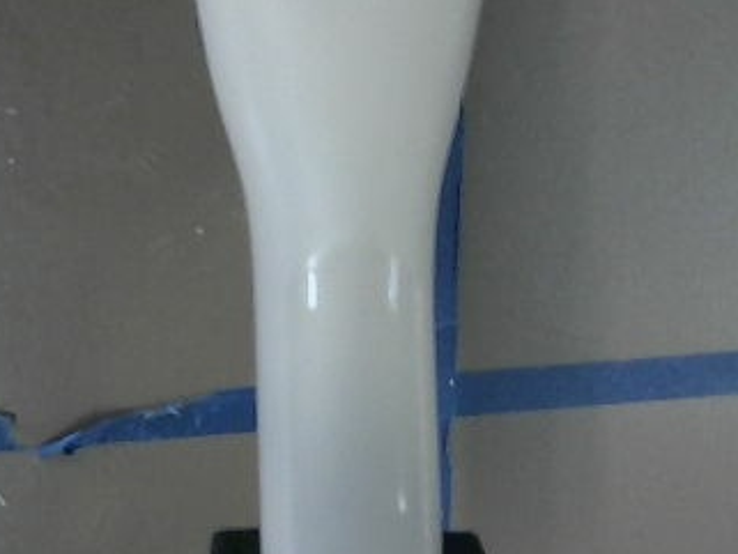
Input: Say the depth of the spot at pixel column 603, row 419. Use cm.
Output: 23.3 centimetres
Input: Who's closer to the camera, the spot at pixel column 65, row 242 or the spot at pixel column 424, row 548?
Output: the spot at pixel column 424, row 548
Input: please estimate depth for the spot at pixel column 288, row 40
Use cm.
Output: 12.9 centimetres
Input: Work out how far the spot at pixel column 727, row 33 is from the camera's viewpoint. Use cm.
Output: 21.0 centimetres
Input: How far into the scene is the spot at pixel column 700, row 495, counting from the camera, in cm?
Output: 24.4 centimetres
